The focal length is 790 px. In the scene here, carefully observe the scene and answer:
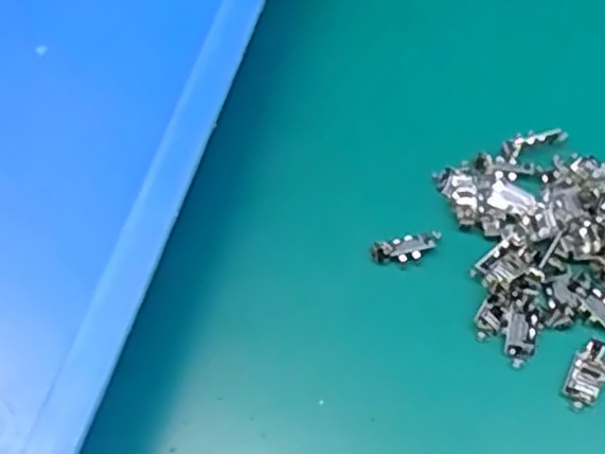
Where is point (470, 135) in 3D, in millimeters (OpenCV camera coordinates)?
(69, -37, 325)

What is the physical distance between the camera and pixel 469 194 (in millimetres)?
310

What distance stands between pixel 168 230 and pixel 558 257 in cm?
14.3

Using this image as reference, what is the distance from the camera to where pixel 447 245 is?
307 millimetres

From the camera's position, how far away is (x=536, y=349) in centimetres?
28.0

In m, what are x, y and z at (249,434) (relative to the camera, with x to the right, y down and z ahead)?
(-0.019, 0.073, 0.277)

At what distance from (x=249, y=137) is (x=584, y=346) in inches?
5.79

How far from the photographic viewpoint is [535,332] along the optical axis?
0.921ft

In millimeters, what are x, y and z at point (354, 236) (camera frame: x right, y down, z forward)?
(20, 4, 309)

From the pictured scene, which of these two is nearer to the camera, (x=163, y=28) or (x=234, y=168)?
(x=234, y=168)

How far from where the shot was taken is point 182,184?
0.957 feet

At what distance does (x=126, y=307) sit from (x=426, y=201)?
0.410 feet

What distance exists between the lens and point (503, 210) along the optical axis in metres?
0.307

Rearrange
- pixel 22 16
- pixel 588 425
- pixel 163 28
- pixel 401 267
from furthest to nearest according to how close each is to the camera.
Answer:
pixel 163 28 > pixel 22 16 > pixel 401 267 > pixel 588 425

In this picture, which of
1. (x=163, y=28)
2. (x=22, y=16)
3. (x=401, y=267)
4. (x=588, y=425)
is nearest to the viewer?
(x=588, y=425)

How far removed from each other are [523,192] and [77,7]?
277 mm

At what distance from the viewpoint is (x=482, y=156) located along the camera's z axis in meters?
0.320

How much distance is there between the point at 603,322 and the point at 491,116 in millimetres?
98

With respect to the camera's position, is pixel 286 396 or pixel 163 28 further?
pixel 163 28

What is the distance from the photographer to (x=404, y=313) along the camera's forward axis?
295 millimetres

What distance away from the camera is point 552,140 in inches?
12.70

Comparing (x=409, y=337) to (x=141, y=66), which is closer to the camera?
(x=409, y=337)

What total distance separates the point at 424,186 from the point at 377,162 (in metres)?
0.021
